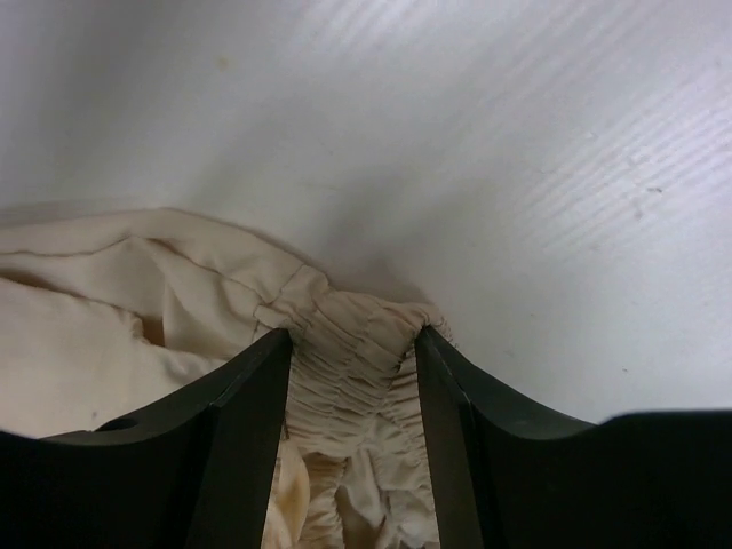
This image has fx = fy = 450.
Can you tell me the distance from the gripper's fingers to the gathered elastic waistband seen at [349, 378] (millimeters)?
16 millimetres.
